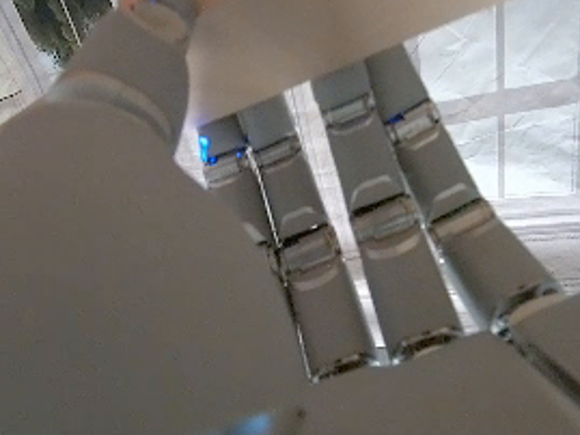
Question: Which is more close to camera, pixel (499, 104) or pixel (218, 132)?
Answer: Of pixel (499, 104) and pixel (218, 132), the one in front from the camera's view is pixel (218, 132).

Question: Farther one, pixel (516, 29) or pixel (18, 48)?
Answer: Between pixel (516, 29) and pixel (18, 48), the object deeper in the scene is pixel (18, 48).

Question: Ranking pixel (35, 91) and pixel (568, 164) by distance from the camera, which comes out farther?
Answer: Of pixel (35, 91) and pixel (568, 164), the one with the larger depth is pixel (35, 91).

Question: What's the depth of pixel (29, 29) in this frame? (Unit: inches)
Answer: The camera sees pixel (29, 29) at a depth of 27.4 inches.

